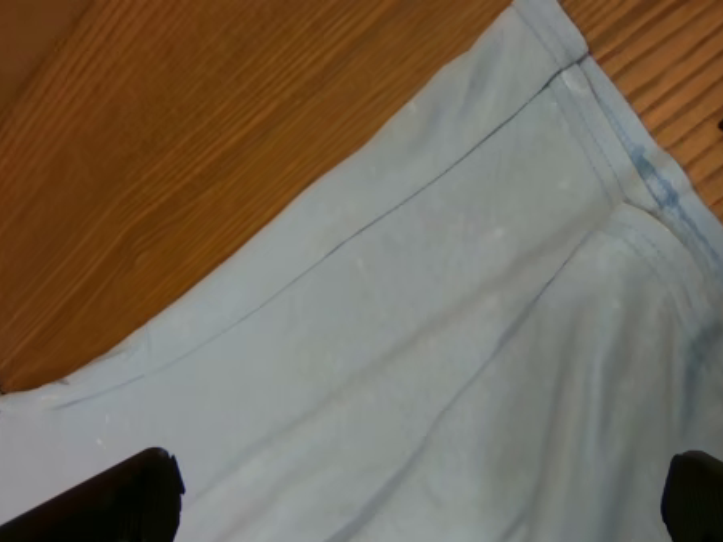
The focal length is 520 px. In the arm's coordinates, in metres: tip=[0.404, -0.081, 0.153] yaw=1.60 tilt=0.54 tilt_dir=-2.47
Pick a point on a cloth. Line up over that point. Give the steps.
Cloth: at (496, 327)
Going straight down, the gripper lands at: (538, 360)
Error right in the image ≈ -0.021 m
Error up in the image ≈ 0.015 m
Image right, in the arm's axes = (cos(yaw), sin(yaw)) = (cos(1.60), sin(1.60)) = (-0.029, 1.000)
Image up, in the arm's axes = (-sin(yaw), cos(yaw)) = (-1.000, -0.029)
Move = error right * image right + error up * image up = -0.021 * (-0.029, 1.000) + 0.015 * (-1.000, -0.029) = (-0.014, -0.021) m
New position = tip + move = (0.404, -0.081) + (-0.014, -0.021) = (0.390, -0.102) m
Length of the move = sqrt((-0.014)^2 + (-0.021)^2) = 0.025 m
Lined up already (within 0.02 m)? 0.025 >= 0.02, so no
